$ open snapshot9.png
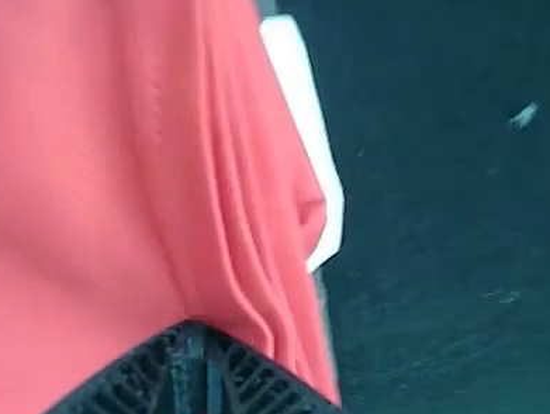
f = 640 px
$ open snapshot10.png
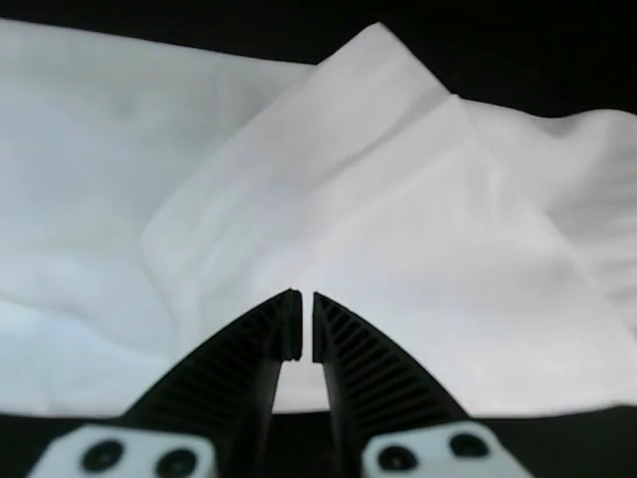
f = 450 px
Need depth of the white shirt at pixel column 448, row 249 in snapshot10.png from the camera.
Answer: 6.7 in
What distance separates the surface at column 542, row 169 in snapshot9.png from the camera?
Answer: 9.7 in
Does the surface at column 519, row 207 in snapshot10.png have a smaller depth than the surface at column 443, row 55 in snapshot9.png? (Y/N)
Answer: Y
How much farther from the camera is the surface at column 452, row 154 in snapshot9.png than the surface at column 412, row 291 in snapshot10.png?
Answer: 2.6 in
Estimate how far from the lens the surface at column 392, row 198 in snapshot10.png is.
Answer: 6.6 in
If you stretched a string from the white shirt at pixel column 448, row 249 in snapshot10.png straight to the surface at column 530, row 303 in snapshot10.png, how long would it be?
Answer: 1.4 in
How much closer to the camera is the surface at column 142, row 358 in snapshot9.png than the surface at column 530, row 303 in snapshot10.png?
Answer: 2.1 in
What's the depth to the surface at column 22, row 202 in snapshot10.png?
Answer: 7.0 in
